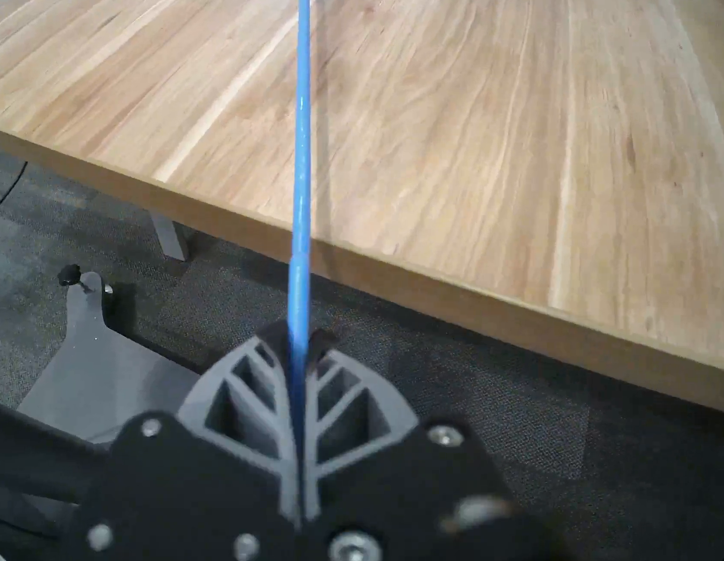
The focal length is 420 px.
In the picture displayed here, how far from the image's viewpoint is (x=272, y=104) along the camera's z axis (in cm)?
23.9

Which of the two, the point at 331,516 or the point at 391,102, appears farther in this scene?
the point at 391,102

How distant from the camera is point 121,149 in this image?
0.749ft

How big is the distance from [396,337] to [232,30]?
30.01 inches

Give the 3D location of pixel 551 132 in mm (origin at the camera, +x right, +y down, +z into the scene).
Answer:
(99, -74, 213)

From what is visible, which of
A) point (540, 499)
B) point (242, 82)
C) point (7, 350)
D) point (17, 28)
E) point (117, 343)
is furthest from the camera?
point (7, 350)

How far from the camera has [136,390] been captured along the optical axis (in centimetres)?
82.8

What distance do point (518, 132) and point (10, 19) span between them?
0.598m

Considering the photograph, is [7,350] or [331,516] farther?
[7,350]

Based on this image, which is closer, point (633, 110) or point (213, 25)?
point (633, 110)

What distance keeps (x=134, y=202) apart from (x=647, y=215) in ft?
0.896

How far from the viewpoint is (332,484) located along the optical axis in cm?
7.0

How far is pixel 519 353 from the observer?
93.5 centimetres

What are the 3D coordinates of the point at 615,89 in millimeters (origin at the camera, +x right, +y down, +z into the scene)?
(148, -106, 229)

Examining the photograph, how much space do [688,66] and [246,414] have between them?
32.4cm

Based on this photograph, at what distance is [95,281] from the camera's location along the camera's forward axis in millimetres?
971

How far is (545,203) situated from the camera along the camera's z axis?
0.624 feet

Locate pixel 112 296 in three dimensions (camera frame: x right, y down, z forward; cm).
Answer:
(-65.7, 5.4, 103.0)

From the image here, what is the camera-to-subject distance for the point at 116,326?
0.993 meters

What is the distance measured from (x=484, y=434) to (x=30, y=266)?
4.429 feet

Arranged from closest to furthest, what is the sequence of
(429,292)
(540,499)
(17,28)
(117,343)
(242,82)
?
1. (429,292)
2. (242,82)
3. (17,28)
4. (540,499)
5. (117,343)

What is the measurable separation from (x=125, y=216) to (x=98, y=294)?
0.361 metres

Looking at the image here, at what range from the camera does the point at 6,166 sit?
143.1 cm
